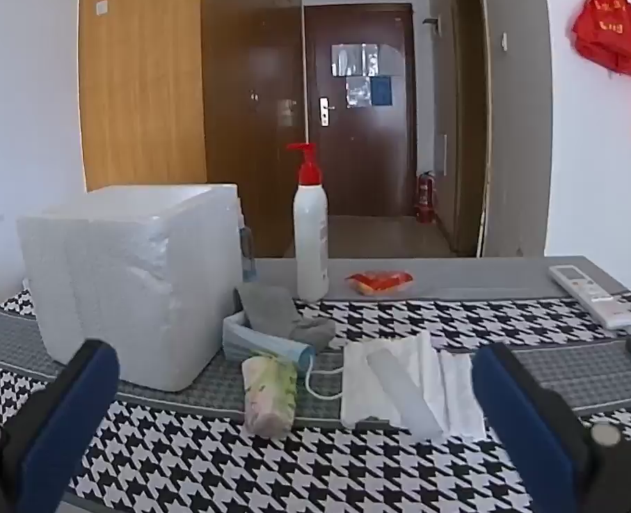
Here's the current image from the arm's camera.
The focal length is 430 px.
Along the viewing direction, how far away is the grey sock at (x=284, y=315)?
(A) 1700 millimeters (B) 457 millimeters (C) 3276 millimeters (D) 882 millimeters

B

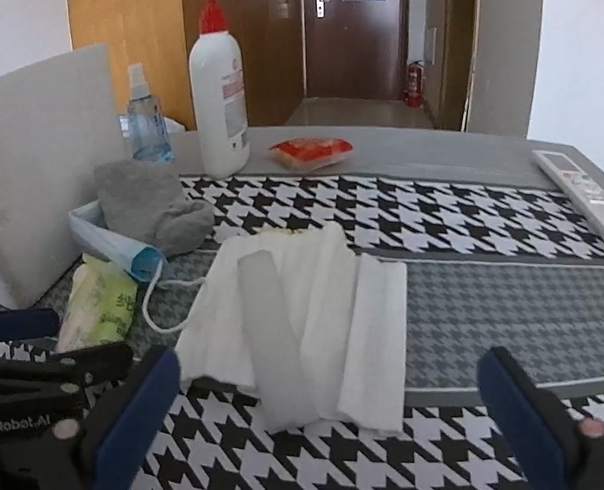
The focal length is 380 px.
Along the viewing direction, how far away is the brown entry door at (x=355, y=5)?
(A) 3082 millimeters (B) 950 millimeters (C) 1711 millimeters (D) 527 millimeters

A

